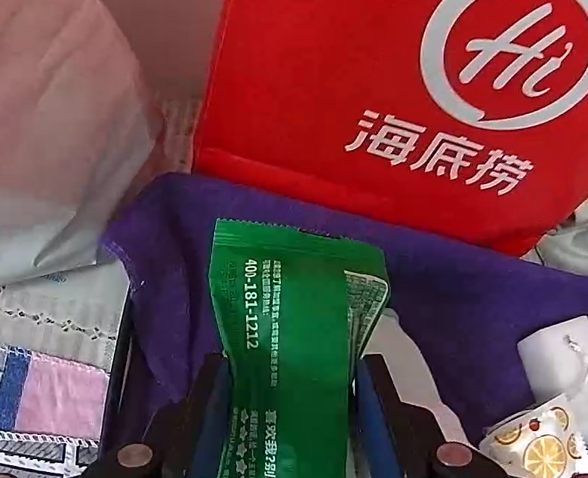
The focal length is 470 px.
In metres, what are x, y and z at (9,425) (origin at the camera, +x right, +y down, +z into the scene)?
(-0.126, 0.082, 0.165)

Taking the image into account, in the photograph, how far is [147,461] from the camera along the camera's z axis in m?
0.073

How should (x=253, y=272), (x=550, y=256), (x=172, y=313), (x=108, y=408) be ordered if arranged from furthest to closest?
(x=550, y=256)
(x=172, y=313)
(x=108, y=408)
(x=253, y=272)

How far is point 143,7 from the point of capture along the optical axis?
24.5 cm

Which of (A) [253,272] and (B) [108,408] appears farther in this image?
(B) [108,408]

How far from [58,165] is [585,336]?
12.08 inches

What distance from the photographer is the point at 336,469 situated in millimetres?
103

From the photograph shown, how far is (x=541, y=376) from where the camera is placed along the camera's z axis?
0.825 feet

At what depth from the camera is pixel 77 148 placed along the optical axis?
164mm

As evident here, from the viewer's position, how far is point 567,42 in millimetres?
151

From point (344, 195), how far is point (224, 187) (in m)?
0.061

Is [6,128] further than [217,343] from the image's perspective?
No

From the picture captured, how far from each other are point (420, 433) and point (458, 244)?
192 mm

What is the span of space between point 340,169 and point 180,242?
84 millimetres

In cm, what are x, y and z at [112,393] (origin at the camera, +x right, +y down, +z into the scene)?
(-7.1, 6.0, 16.4)

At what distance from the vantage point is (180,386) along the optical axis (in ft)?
0.639

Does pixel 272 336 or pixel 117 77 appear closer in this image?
pixel 272 336

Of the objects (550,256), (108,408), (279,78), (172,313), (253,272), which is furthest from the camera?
(550,256)

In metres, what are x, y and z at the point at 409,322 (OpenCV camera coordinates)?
(0.066, 0.047, 0.255)

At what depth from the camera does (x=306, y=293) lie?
0.128 m

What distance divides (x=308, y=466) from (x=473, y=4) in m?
0.158

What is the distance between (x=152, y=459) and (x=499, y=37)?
0.578 feet

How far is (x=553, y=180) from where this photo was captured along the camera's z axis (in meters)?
0.223
